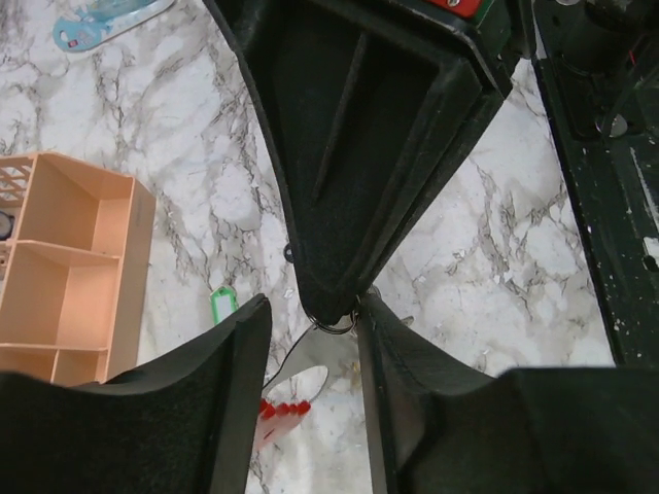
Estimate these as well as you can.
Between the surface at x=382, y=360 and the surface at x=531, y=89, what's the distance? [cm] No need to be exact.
About 45 cm apart.
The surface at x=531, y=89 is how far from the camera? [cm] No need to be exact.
I'd say 43 cm.
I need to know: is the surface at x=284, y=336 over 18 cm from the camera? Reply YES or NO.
YES
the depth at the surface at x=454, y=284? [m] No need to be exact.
The surface at x=454, y=284 sits about 0.37 m away.
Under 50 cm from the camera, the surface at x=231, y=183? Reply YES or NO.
YES
